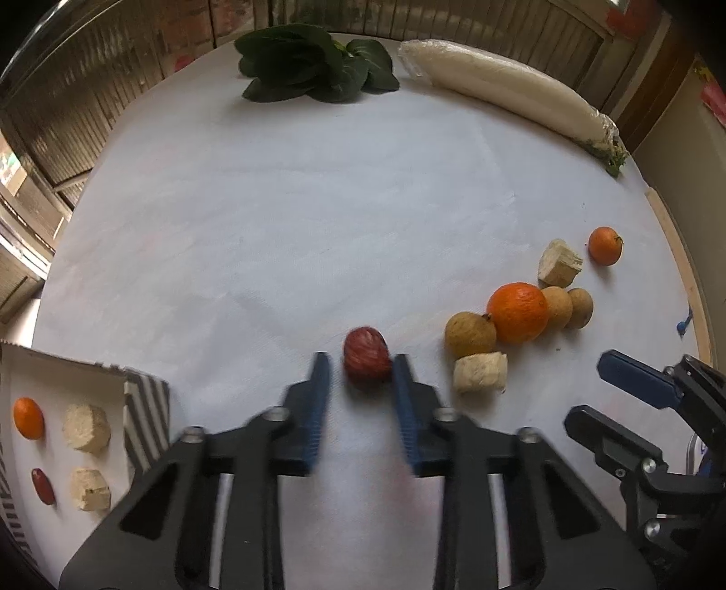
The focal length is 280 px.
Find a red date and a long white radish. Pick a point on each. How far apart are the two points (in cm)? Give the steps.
Red date: at (367, 358), depth ≈ 11.3 cm
Long white radish: at (503, 98), depth ≈ 22.7 cm
Gap in the image plane ≈ 29.8 cm
Depth gap = 22.7 - 11.3 = 11.4 cm
Distance = √(gap in the image plane² + depth gap²) = √(29.8² + 11.4²) = 31.9 cm
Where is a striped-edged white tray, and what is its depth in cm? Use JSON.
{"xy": [145, 413], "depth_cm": 8.9}
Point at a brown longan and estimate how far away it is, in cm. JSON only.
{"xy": [469, 335], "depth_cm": 11.9}
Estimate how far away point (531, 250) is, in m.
0.166
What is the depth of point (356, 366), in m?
0.113
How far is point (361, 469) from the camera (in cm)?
11.0
